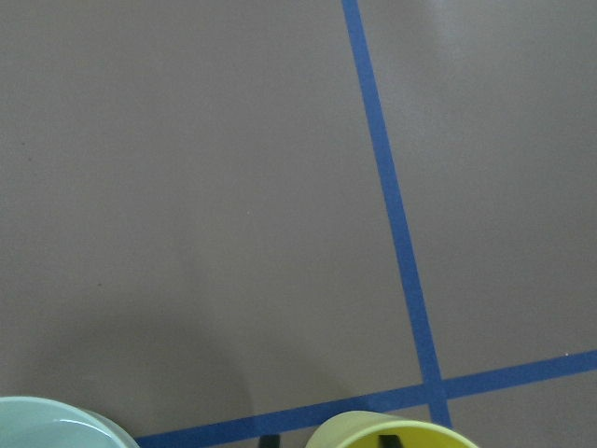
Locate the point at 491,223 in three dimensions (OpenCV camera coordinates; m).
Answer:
(0.108, -0.002, 0.244)

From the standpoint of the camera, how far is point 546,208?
0.814 feet

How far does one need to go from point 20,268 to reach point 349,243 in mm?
170

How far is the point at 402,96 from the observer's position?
258 millimetres

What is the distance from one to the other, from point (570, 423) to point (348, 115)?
202 millimetres

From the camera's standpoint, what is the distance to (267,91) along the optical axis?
9.97 inches

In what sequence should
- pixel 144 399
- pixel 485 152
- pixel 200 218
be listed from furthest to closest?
pixel 485 152 > pixel 200 218 > pixel 144 399

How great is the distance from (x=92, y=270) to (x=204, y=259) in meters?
0.057

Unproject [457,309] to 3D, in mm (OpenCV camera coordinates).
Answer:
(84, 44, 231)

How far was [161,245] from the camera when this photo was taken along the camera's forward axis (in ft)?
0.747

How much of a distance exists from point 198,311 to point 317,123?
0.123 meters

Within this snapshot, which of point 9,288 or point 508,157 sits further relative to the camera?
point 508,157

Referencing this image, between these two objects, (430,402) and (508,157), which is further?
(508,157)

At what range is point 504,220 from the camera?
0.803 ft

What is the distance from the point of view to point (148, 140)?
0.791 feet

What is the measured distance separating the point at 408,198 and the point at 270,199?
0.077m

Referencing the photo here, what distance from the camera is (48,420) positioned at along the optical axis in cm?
20.1

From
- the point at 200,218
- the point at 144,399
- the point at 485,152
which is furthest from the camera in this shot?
the point at 485,152

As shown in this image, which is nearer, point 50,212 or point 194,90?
point 50,212

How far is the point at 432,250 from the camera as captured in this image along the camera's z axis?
0.780 ft

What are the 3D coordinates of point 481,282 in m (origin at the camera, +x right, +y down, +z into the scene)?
(0.099, 0.030, 0.235)

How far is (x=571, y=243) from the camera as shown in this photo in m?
0.245

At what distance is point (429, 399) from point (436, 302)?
0.049 meters
